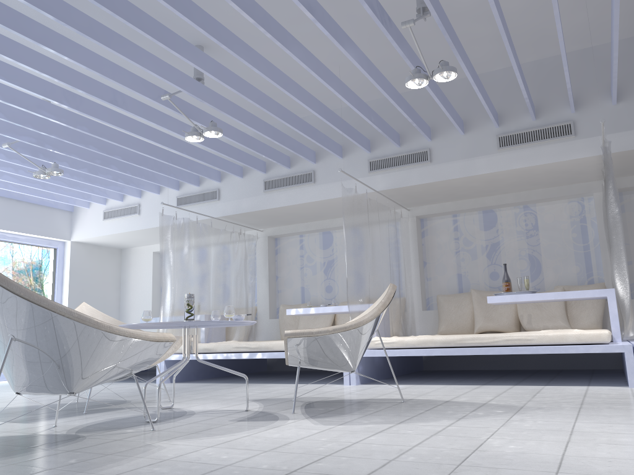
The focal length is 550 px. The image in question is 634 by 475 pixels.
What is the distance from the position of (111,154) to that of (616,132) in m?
5.10

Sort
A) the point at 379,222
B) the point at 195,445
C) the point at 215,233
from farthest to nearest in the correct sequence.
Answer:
the point at 215,233, the point at 379,222, the point at 195,445

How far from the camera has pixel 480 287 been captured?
21.6ft

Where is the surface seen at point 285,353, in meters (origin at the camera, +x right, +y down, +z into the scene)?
(-0.18, 0.68, 3.21)

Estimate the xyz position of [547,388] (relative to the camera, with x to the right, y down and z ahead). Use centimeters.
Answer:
(169, 111, 403)

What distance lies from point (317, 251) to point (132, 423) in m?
4.92

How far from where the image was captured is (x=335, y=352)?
3.20 m

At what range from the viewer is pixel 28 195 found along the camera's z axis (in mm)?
7419

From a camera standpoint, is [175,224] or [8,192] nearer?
[175,224]

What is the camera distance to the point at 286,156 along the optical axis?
661 cm

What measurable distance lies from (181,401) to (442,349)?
2.09 metres

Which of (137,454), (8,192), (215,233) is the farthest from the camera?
(8,192)

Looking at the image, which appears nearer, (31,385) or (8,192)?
(31,385)

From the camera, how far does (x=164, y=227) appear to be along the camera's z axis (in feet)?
20.2

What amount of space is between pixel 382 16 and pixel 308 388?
3.01 metres

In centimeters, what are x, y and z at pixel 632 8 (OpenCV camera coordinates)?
(268, -194, 466)

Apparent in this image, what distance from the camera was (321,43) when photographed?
504 cm

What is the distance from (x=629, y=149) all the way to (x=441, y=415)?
3.50 m

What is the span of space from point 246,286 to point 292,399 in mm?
3601

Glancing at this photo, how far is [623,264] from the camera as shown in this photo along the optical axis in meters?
4.08

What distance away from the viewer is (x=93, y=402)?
13.5 ft

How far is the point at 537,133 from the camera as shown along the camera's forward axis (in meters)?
5.36

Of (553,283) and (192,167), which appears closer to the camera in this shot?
(553,283)
